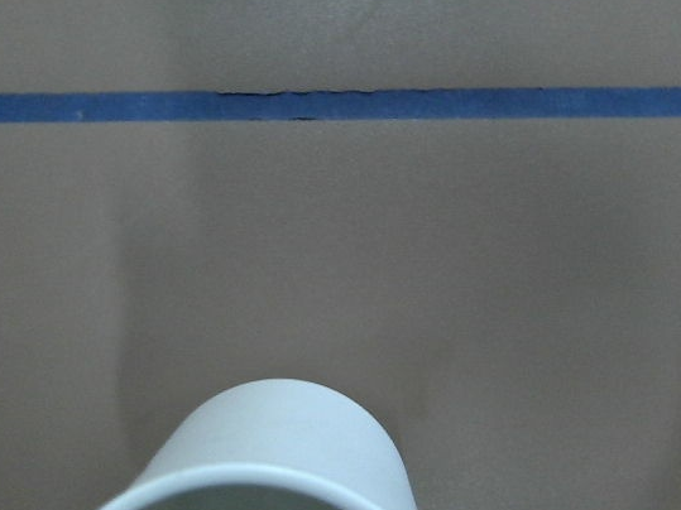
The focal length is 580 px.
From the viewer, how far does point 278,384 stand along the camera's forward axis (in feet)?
0.64

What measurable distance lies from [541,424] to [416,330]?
55 mm

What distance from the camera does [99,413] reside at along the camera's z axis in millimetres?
204

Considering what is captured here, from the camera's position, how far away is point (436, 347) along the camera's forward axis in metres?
0.20

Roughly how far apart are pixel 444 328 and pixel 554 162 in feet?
0.22

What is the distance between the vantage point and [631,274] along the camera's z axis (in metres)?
0.20

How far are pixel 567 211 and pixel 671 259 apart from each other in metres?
0.04

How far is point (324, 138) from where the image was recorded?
19.8 cm

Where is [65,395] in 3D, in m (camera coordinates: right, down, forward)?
(-0.097, 0.050, 0.204)

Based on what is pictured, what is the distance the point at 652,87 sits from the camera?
0.20 meters

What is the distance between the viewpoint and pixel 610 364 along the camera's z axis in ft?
0.67

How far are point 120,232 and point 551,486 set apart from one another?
17.5 centimetres

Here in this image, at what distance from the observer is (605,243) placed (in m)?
0.20

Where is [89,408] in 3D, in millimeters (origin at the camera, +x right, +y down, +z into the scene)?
(-89, 54, 204)

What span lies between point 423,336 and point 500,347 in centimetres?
2.7

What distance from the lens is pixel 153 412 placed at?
204mm

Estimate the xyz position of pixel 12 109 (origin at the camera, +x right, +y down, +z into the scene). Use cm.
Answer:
(-11.2, -5.0, 19.7)

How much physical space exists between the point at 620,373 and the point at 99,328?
0.597 feet
